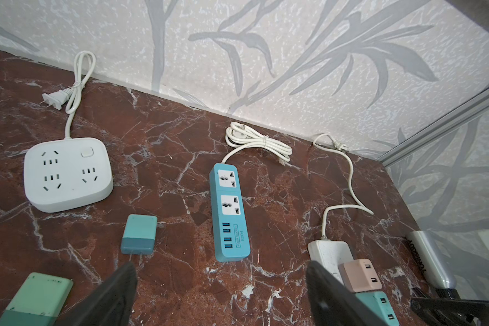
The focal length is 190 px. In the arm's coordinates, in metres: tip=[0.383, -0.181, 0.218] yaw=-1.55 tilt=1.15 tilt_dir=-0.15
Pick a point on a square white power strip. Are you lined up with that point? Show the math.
Square white power strip: at (67, 176)
Where the gripper would land if lowered vertically: (163, 303)
Offset right in the image: about -0.158 m
Offset up in the image: about 0.133 m
Image right, in the arm's axes = (cos(yaw), sin(yaw)) = (cos(-1.55), sin(-1.55)) = (0.021, -1.000)
Image up, in the arm's axes = (-sin(yaw), cos(yaw)) = (1.000, 0.021)
Move = offset right * image right + offset up * image up = -0.158 * (0.021, -1.000) + 0.133 * (1.000, 0.021) = (0.130, 0.161) m
Goal = tip + move = (0.383, -0.181) + (0.130, 0.161) = (0.513, -0.020) m
Distance to move = sqrt(0.130^2 + 0.161^2) = 0.207 m
Lined up (within 0.02 m)? 0.207 >= 0.02, so no
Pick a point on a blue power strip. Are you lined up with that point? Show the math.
Blue power strip: at (229, 210)
Where the gripper would land if lowered vertically: (163, 303)
Offset right in the image: about 0.085 m
Offset up in the image: about 0.121 m
Image right, in the arm's axes = (cos(yaw), sin(yaw)) = (cos(-1.55), sin(-1.55)) = (0.021, -1.000)
Image up, in the arm's axes = (-sin(yaw), cos(yaw)) = (1.000, 0.021)
Move = offset right * image right + offset up * image up = 0.085 * (0.021, -1.000) + 0.121 * (1.000, 0.021) = (0.123, -0.082) m
Goal = tip + move = (0.383, -0.181) + (0.123, -0.082) = (0.506, -0.263) m
Distance to move = sqrt(0.123^2 + (-0.082)^2) = 0.148 m
Lined up (within 0.02 m)? 0.148 >= 0.02, so no
